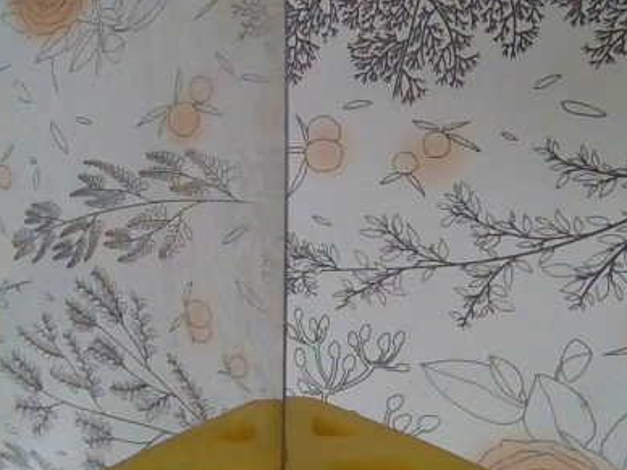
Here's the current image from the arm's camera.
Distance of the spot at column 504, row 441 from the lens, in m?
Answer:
0.159m
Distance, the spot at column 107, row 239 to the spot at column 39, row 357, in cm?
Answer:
6.2cm
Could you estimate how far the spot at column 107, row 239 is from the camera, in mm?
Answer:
209mm
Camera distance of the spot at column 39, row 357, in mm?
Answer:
235mm
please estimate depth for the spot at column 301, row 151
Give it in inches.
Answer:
6.7in
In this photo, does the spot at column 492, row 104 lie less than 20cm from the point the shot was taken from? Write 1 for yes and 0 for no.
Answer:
1
